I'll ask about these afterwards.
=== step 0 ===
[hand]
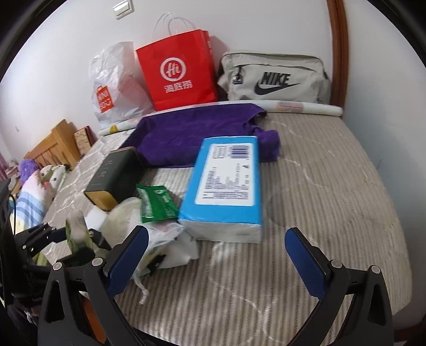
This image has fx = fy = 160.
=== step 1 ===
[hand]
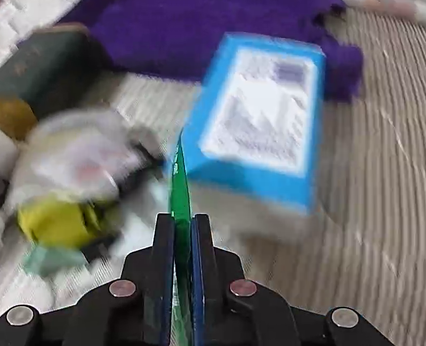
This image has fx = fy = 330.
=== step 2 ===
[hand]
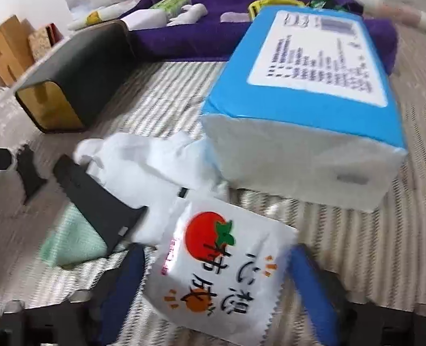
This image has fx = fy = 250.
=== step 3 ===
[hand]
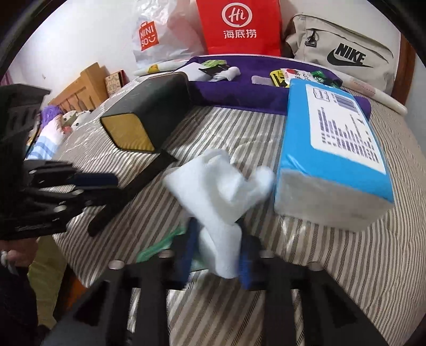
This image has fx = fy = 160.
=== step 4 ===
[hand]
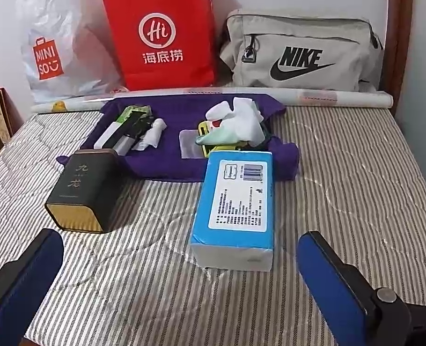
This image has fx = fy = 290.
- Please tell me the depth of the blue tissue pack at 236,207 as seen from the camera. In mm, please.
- 334mm
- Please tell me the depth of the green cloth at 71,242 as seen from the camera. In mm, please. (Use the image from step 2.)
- 128mm
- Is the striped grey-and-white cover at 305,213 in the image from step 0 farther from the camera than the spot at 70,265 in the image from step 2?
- yes
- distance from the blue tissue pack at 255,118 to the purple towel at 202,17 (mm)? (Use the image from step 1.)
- 250mm
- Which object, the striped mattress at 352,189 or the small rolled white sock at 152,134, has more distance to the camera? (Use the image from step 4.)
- the small rolled white sock
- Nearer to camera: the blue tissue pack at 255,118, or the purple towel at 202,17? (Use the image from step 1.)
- the blue tissue pack
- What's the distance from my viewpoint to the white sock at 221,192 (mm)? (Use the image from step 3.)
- 114mm
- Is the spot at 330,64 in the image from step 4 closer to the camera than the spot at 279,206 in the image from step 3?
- no
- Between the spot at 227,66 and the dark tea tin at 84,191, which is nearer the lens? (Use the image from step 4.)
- the dark tea tin at 84,191
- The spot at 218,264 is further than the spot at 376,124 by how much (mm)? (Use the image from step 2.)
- 24mm
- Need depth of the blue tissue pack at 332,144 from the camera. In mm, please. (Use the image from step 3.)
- 85mm
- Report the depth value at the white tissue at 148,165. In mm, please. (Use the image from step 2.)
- 131mm
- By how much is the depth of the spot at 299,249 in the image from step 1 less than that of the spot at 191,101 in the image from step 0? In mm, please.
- 284mm
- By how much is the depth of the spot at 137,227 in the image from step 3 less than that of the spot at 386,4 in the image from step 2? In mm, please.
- 126mm
